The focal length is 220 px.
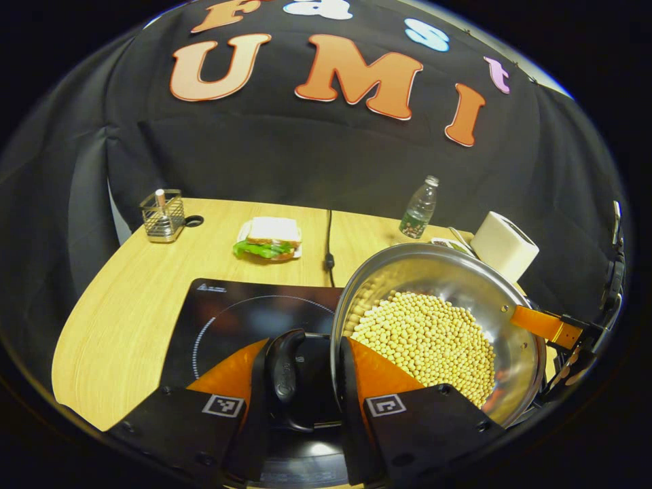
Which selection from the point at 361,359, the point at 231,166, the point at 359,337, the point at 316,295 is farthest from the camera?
the point at 231,166

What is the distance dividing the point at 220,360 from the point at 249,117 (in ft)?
2.278

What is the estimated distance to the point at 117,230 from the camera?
53.7 cm

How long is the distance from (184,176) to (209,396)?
0.816 metres

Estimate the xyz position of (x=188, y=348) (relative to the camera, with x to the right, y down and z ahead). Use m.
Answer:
(-0.160, 0.141, 0.193)

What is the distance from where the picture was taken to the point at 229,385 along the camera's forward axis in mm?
72

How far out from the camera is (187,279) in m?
0.335

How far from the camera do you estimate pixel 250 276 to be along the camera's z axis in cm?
38.8

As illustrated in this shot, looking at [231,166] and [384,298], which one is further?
[231,166]

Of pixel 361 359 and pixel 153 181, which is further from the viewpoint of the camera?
pixel 153 181

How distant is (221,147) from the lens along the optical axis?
58.3 cm

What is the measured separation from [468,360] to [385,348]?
0.122 meters

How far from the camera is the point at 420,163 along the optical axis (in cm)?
65.4

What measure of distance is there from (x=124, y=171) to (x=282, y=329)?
842 mm

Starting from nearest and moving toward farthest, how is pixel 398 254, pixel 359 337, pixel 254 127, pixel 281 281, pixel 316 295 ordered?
pixel 359 337
pixel 398 254
pixel 316 295
pixel 281 281
pixel 254 127

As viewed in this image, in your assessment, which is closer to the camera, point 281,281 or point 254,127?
point 281,281

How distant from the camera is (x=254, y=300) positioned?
0.934 feet

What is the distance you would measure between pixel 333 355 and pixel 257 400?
57mm

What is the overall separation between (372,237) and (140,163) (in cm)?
88.8

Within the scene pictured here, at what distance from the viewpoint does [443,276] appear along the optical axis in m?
0.257

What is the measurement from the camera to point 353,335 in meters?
0.189

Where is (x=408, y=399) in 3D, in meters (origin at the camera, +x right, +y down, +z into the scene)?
(0.035, 0.069, 0.061)

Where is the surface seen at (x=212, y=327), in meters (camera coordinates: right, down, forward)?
(-0.140, 0.119, 0.229)
